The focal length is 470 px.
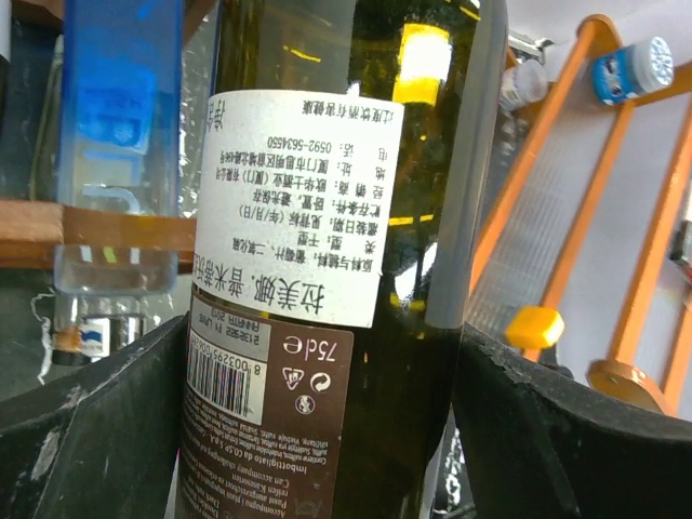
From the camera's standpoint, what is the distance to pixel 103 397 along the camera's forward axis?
78 millimetres

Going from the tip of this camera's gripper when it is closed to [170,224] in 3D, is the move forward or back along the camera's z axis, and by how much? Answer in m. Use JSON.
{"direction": "forward", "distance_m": 0.061}

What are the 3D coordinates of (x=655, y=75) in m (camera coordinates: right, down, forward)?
(0.372, -0.222, 0.573)

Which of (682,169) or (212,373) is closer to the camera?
(212,373)

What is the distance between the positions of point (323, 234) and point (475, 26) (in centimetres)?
5.3

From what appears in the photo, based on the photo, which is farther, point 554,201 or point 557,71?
point 557,71

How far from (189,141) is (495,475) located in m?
0.440

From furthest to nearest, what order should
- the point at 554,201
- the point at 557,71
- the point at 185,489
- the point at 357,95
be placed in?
1. the point at 557,71
2. the point at 554,201
3. the point at 185,489
4. the point at 357,95

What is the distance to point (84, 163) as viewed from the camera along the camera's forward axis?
0.230 m

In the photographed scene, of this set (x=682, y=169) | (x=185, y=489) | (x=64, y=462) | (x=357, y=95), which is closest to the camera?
(x=64, y=462)

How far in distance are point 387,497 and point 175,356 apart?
6.0cm

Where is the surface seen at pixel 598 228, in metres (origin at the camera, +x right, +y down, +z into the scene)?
(0.424, -0.052, 0.800)

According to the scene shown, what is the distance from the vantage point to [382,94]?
0.091 metres

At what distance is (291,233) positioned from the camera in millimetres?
93

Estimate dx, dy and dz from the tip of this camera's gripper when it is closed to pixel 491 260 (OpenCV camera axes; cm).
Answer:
(15.5, -1.9, 32.8)

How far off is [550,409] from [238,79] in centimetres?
8.6

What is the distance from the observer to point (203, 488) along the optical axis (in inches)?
4.11

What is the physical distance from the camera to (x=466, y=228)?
0.347 feet

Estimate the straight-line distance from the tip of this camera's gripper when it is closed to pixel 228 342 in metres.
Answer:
0.052

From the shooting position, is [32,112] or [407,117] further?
[32,112]

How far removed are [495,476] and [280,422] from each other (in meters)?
0.046

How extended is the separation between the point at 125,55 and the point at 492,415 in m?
0.251

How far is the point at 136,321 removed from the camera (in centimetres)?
25.7

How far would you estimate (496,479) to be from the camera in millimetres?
96

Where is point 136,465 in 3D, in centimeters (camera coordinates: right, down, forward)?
(-4.2, 4.1, 9.0)

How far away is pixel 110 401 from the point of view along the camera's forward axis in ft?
0.264

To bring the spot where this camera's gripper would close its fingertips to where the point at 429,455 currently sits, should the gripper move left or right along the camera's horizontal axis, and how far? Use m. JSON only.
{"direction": "right", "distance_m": 0.028}
